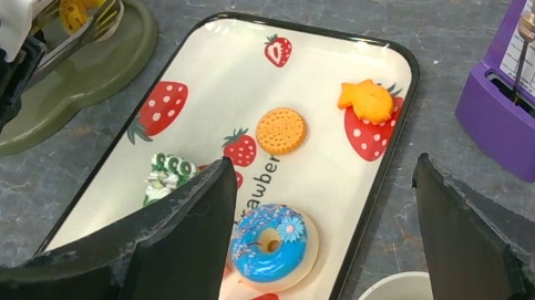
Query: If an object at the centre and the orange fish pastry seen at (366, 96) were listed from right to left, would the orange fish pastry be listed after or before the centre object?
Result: before
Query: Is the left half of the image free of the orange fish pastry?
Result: yes
